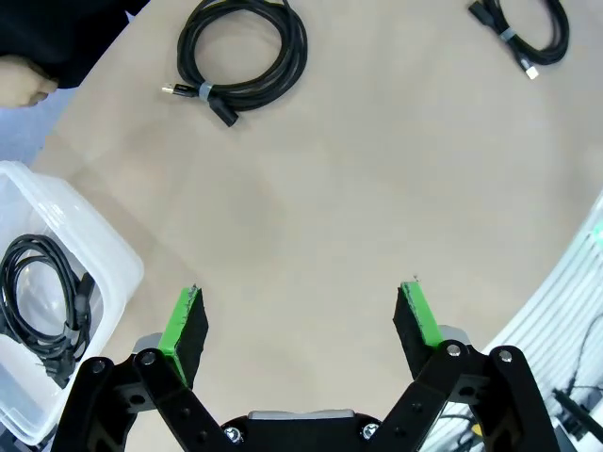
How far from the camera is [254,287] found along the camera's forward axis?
1.205ft

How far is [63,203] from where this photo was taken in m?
0.279

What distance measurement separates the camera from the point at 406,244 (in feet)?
1.181

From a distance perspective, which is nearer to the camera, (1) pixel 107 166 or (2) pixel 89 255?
(2) pixel 89 255

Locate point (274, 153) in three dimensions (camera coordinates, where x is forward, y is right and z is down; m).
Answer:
(0.345, -0.027, -0.081)

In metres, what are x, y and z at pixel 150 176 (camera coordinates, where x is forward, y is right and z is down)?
(0.348, -0.165, -0.060)

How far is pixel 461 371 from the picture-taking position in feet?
0.290

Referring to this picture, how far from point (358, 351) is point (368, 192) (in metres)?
0.184

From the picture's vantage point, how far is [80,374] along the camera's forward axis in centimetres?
8.5

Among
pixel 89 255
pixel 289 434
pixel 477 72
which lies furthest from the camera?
pixel 477 72

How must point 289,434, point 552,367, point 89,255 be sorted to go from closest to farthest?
point 289,434 → point 89,255 → point 552,367

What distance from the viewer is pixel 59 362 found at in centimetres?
33.0

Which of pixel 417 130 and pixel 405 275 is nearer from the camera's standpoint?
pixel 417 130

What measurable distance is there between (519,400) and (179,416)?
92 millimetres

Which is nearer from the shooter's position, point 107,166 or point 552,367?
point 107,166

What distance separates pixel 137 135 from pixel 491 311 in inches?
18.49

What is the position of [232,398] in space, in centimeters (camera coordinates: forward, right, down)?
(39.1, -8.7, 21.2)

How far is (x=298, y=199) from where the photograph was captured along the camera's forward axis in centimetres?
35.2

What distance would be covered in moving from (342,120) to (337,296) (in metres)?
0.189

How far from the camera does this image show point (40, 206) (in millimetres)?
238

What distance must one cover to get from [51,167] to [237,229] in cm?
26.0

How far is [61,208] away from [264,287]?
0.743ft

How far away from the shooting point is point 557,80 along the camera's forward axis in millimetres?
326
